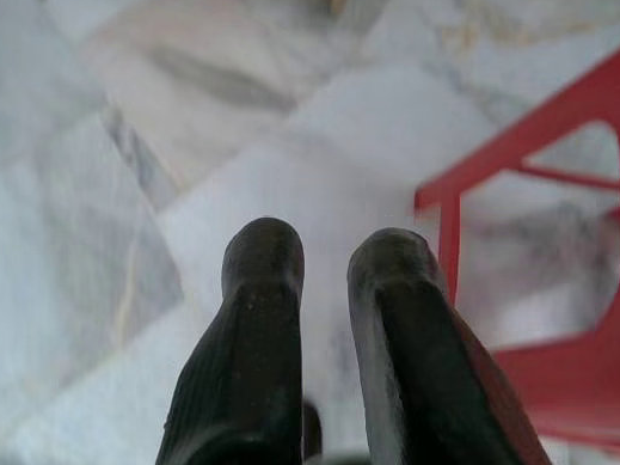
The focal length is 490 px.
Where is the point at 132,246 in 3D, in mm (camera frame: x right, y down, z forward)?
(-252, 20, 674)

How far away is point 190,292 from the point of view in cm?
66.3

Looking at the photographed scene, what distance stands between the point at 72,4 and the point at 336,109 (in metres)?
0.482

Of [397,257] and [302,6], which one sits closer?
[397,257]

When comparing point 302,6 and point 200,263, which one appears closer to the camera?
point 200,263

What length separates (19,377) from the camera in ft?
2.020

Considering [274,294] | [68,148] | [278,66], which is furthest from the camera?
[278,66]

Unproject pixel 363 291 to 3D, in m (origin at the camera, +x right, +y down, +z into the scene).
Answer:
(0.010, 0.010, 0.086)

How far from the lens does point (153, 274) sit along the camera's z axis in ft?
2.184

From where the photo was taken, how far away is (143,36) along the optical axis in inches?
30.64

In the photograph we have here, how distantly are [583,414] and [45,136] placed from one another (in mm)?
755

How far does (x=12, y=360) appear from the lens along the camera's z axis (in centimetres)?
62.1

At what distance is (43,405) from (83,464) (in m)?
0.091

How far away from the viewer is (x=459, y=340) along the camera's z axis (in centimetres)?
6.4

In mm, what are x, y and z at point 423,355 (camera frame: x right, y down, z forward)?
(15, 16, 63)

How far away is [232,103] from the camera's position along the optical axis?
74.8 cm

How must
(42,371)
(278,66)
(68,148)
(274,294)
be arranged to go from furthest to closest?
(278,66) > (68,148) > (42,371) > (274,294)

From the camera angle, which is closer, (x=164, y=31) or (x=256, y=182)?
(x=256, y=182)

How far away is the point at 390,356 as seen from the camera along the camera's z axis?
0.066 m

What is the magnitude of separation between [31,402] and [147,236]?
0.261 m

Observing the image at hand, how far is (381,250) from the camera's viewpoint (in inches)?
3.56

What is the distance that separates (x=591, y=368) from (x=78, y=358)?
588 millimetres

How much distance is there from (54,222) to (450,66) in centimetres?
66.3
